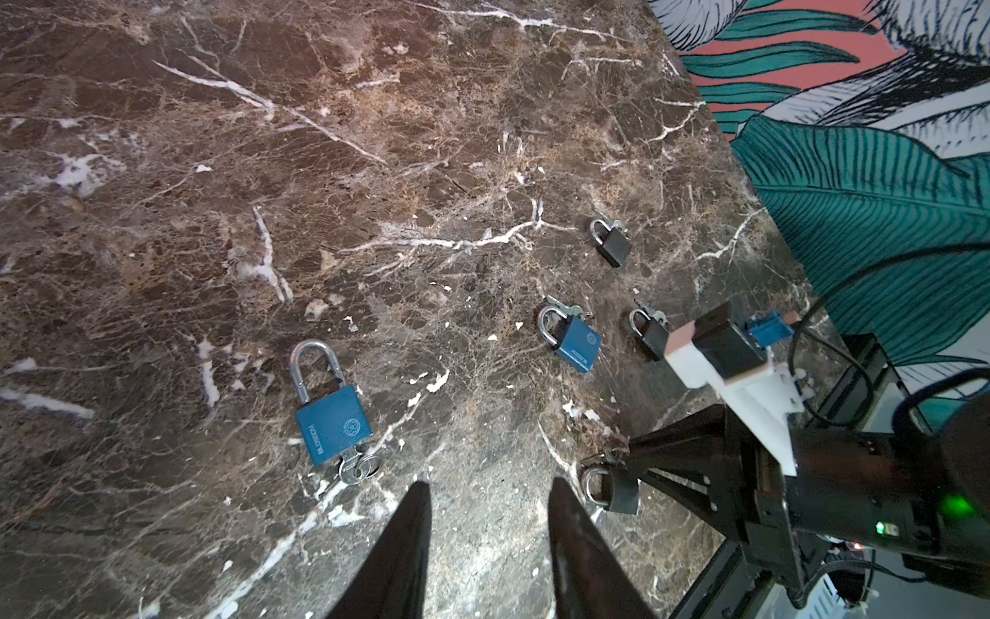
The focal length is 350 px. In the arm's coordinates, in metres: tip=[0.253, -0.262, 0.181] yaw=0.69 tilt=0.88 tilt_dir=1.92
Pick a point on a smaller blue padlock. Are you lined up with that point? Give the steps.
Smaller blue padlock: at (575, 343)
Going straight down, the gripper lands at: (388, 460)
Offset right in the image: about 0.150 m
Offset up in the image: about 0.086 m
Image right, in the arm's axes = (cos(yaw), sin(yaw)) = (cos(0.69), sin(0.69)) = (0.771, 0.637)
Image up, in the arm's axes = (-sin(yaw), cos(yaw)) = (-0.637, 0.771)
Move = offset right * image right + offset up * image up = 0.150 * (0.771, 0.637) + 0.086 * (-0.637, 0.771) = (0.061, 0.162) m
Goal = tip + move = (0.253, -0.262) + (0.061, 0.162) = (0.314, -0.100) m
Length of the move = sqrt(0.061^2 + 0.162^2) = 0.173 m
Lined up (within 0.02 m)? 0.173 >= 0.02, so no
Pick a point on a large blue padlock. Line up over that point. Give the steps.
Large blue padlock: at (331, 423)
Going straight down, the gripper lands at: (388, 460)
Offset right in the image: about -0.040 m
Offset up in the image: about 0.022 m
Image right, in the arm's axes = (cos(yaw), sin(yaw)) = (cos(0.69), sin(0.69)) = (0.771, 0.637)
Image up, in the arm's axes = (-sin(yaw), cos(yaw)) = (-0.637, 0.771)
Move = offset right * image right + offset up * image up = -0.040 * (0.771, 0.637) + 0.022 * (-0.637, 0.771) = (-0.045, -0.009) m
Goal = tip + move = (0.253, -0.262) + (-0.045, -0.009) = (0.208, -0.271) m
Length of the move = sqrt((-0.045)^2 + (-0.009)^2) = 0.046 m
Lined up already (within 0.02 m)? 0.046 >= 0.02, so no
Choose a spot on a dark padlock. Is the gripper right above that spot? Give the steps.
Dark padlock: at (616, 490)
Going straight down, the gripper lands at: (388, 460)
Offset right in the image: about 0.183 m
Offset up in the image: about -0.025 m
Image right, in the arm's axes = (cos(yaw), sin(yaw)) = (cos(0.69), sin(0.69)) = (0.771, 0.637)
Image up, in the arm's axes = (-sin(yaw), cos(yaw)) = (-0.637, 0.771)
Move = offset right * image right + offset up * image up = 0.183 * (0.771, 0.637) + (-0.025) * (-0.637, 0.771) = (0.157, 0.097) m
Goal = tip + move = (0.253, -0.262) + (0.157, 0.097) = (0.410, -0.165) m
Length of the move = sqrt(0.157^2 + 0.097^2) = 0.185 m
Lined up (within 0.02 m)? 0.185 >= 0.02, so no
